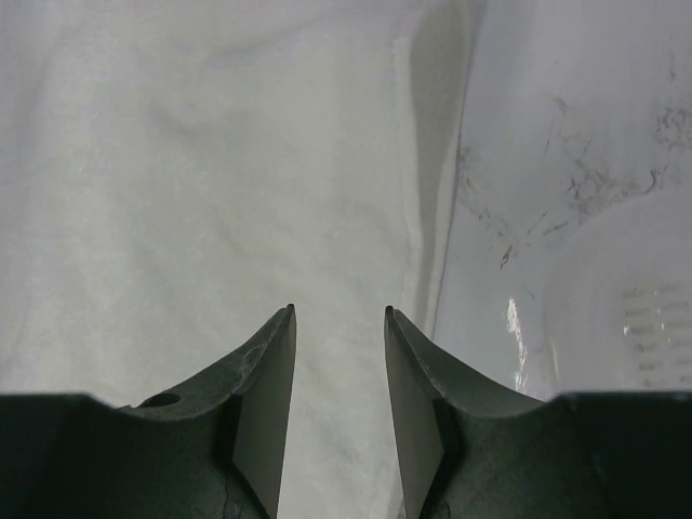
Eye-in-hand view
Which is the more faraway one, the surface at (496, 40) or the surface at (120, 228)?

surface at (120, 228)

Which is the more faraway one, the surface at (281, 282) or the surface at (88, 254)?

surface at (88, 254)

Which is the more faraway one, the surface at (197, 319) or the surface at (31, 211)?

surface at (31, 211)

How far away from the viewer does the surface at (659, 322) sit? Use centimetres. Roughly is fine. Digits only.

21

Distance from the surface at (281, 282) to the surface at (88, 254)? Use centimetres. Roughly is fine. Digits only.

17

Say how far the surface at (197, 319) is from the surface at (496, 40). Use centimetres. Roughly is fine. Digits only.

25

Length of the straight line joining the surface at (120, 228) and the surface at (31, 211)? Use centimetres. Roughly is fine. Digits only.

10

